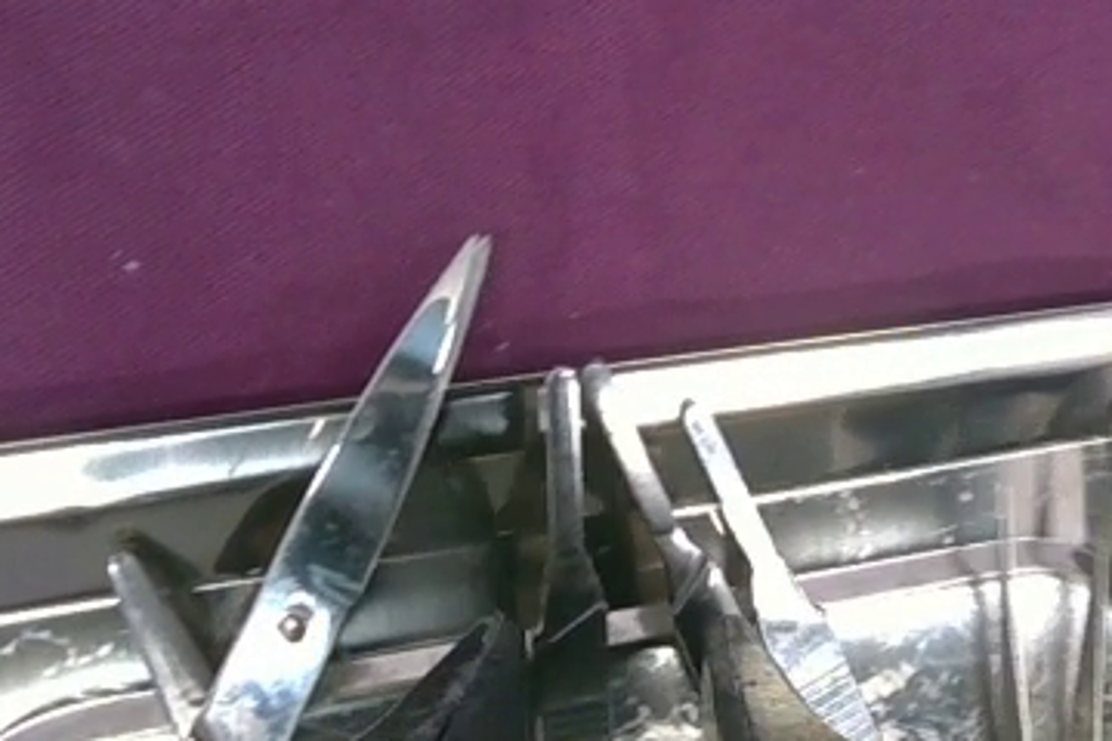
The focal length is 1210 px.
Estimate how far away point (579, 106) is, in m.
0.143
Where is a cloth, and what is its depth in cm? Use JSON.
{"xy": [128, 20], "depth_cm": 12.8}
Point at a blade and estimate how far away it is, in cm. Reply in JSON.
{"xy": [328, 557], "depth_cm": 13.8}
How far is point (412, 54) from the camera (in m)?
0.136
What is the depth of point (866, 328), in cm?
15.9
